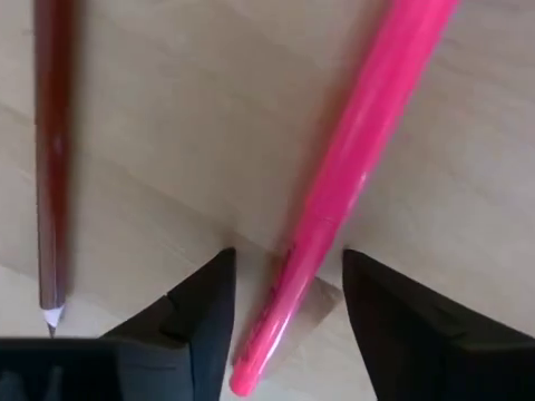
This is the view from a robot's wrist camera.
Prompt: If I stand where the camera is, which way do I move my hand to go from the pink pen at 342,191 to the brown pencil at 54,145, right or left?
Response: left

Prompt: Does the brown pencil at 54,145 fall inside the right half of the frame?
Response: no

